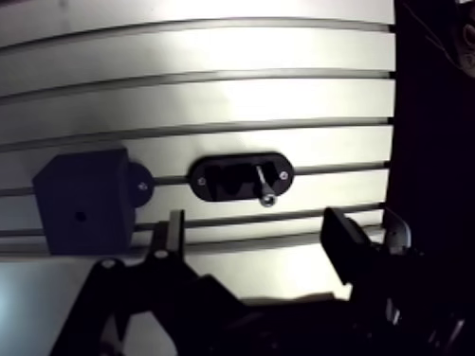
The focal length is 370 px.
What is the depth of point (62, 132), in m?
0.341
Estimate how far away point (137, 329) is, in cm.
42.2
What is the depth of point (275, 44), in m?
0.318
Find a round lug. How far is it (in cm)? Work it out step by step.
Location: (139, 182)
Opposite edges: (141, 164), (141, 206)
Size in pixels = 206 - 164 = 42 px
Actual size ≈ 4.2 cm
Depth = focal length × actual size / size in pixels = 370 × 4.2 / 42 = 37.0 cm
